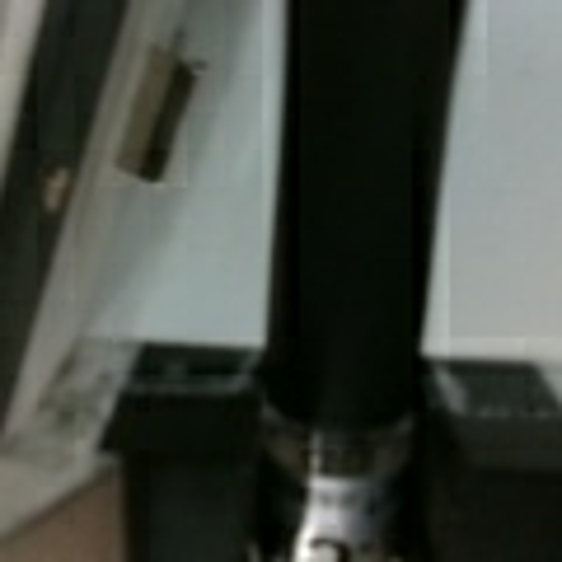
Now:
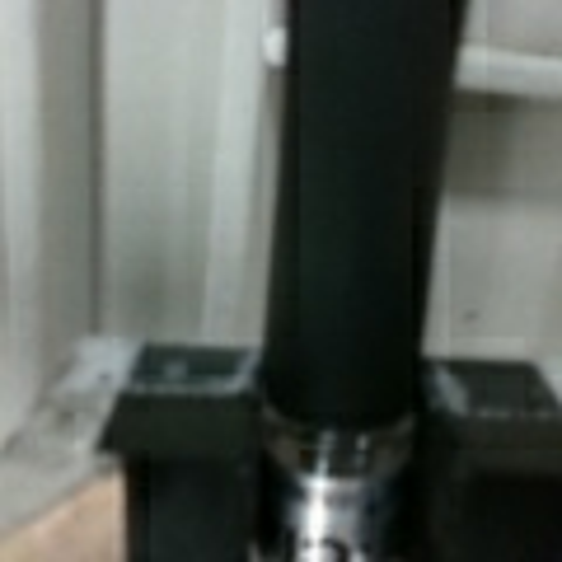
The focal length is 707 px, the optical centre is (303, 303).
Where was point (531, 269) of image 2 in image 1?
out of view
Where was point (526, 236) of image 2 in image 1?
out of view
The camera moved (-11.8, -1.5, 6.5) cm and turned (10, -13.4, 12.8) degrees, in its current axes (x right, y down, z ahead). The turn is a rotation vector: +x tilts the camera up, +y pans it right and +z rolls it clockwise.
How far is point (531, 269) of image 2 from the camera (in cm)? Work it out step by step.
Same point in image 1: out of view, so can't triangulate
Depth ≈ 10.7 cm
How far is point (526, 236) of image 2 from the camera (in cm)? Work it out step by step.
Same point in image 1: out of view, so can't triangulate
Depth ≈ 10.6 cm
